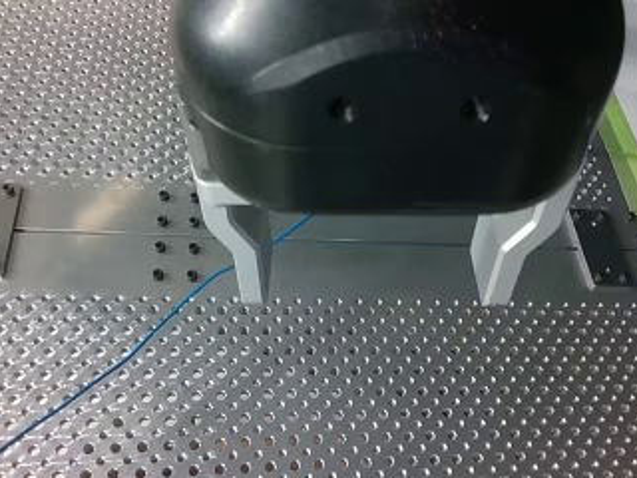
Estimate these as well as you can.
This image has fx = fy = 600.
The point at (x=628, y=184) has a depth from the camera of 73.1 centimetres.
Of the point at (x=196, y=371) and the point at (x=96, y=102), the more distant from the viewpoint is the point at (x=96, y=102).
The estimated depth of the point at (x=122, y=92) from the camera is 67.4 centimetres.
